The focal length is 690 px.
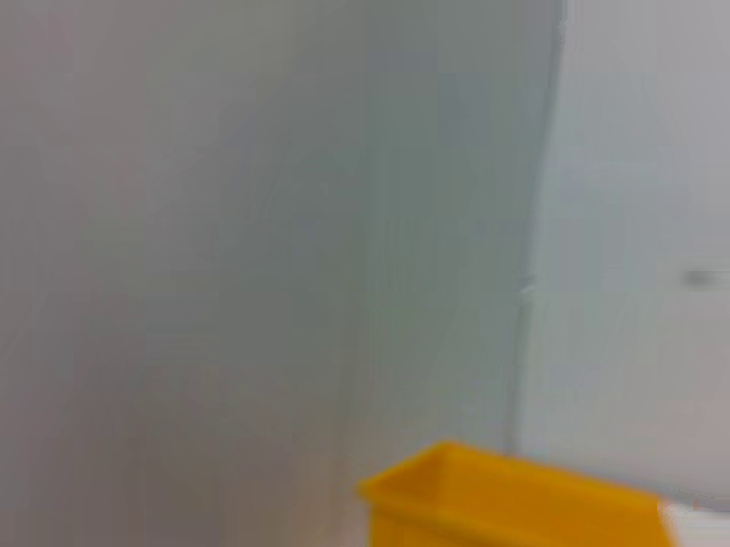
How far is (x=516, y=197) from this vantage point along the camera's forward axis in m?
0.797

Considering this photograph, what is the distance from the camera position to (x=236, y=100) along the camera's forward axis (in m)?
0.447

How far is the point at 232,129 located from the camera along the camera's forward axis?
1.469ft

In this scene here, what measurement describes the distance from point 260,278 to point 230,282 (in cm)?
2.8

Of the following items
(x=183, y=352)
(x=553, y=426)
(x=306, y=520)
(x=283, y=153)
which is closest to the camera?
(x=183, y=352)

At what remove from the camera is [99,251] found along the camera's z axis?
1.258 ft

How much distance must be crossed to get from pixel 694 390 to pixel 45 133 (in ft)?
2.576

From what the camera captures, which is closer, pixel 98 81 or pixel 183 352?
pixel 98 81

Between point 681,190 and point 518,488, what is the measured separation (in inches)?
18.10

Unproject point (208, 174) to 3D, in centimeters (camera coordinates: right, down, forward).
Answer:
(-9.3, -6.4, 43.6)

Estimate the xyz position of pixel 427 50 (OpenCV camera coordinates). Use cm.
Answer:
(6.2, -20.0, 61.6)

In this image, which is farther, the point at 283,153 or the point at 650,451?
the point at 650,451

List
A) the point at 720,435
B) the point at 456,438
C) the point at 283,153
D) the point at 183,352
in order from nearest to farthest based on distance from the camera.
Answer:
the point at 183,352
the point at 283,153
the point at 456,438
the point at 720,435

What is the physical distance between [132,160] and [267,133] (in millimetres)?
108

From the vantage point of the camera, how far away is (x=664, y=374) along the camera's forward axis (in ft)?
2.855

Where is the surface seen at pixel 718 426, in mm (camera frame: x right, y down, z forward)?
(432, 181, 841)

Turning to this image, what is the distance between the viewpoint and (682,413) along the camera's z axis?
0.861m

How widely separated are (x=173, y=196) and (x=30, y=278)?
3.85 inches

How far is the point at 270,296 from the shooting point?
1.623 ft

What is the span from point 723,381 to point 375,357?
48.1 cm

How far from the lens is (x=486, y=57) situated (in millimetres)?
703

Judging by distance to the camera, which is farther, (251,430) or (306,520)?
(306,520)

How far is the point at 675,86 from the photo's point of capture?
2.774 feet
